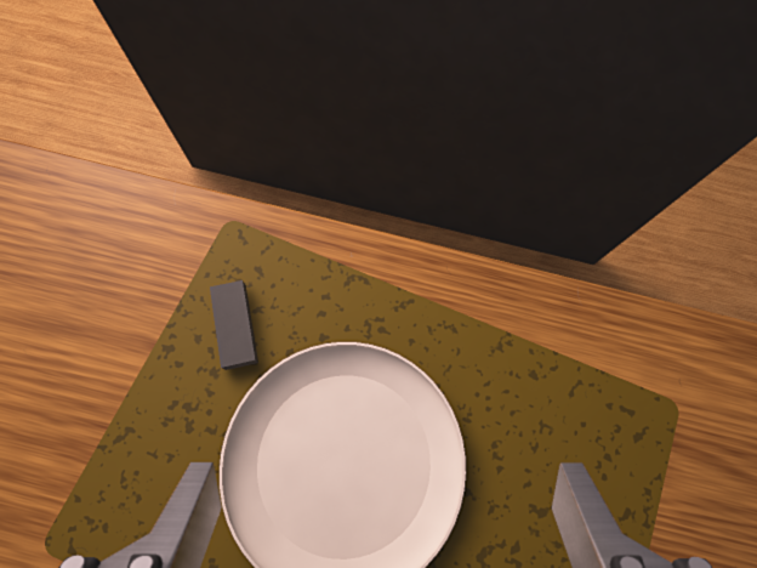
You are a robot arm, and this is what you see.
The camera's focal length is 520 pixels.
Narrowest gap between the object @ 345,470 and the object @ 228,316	0.015 m
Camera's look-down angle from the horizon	72°
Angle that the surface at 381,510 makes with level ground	0°
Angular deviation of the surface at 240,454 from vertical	65°
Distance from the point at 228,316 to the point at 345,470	0.161 m
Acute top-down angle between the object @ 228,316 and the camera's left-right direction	77°
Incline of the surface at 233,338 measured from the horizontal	0°
